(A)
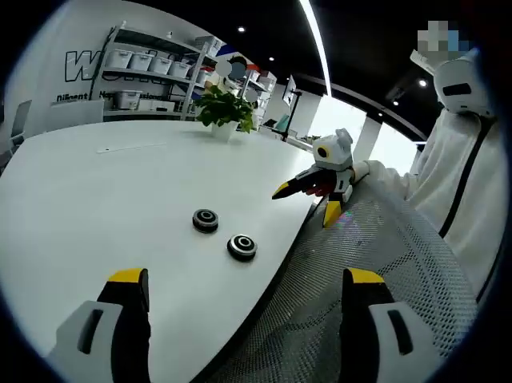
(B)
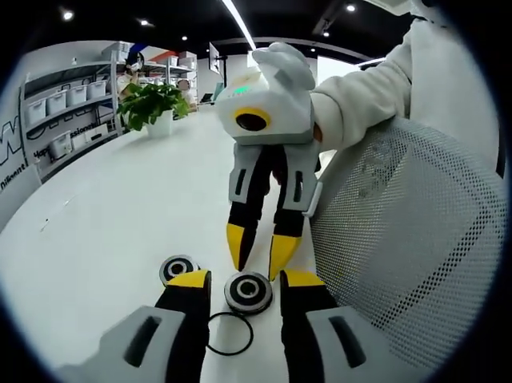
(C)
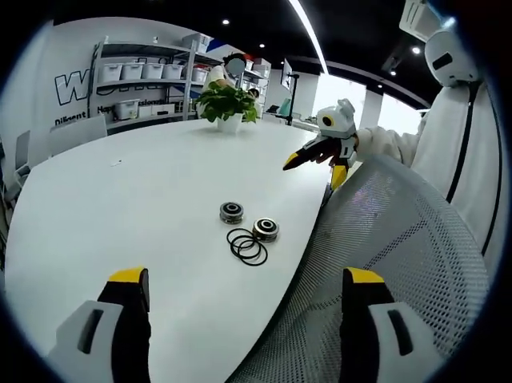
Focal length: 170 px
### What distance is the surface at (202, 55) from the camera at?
Depth: 1924 mm.

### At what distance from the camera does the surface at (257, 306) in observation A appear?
It's about 177 mm away.

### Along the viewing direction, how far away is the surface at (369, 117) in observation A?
The camera is 4221 mm from the surface at (369, 117) in observation A.

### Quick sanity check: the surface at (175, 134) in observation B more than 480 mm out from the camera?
yes

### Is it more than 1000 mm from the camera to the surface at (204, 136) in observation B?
no

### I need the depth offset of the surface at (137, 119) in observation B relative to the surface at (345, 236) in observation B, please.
I'd say 391 mm.

